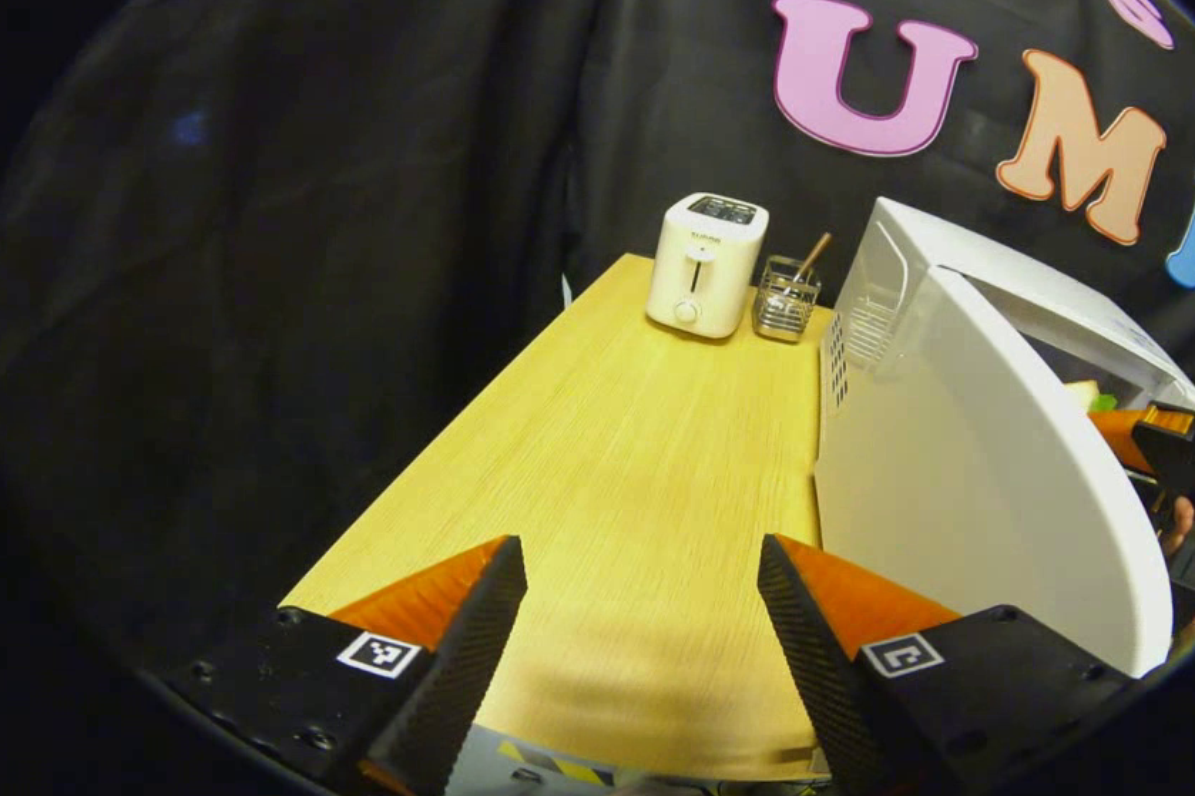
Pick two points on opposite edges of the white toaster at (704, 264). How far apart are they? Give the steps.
Real size ≈ 12.1 cm
Edges: (656, 252), (751, 277)
Size in pixels = √((751 - 656)² + (277 - 252)²) = 98 px
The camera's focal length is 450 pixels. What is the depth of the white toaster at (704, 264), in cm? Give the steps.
Depth = focal length · real size / size in pixels = 450 · 12.1 / 98 = 55.6 cm
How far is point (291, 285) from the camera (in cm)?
30.9
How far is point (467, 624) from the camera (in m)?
0.082
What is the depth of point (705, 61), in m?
0.614
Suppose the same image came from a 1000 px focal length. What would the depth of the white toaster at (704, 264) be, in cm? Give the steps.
Depth = focal length · real size / size in pixels = 1000 · 12.1 / 98 = 123.5 cm
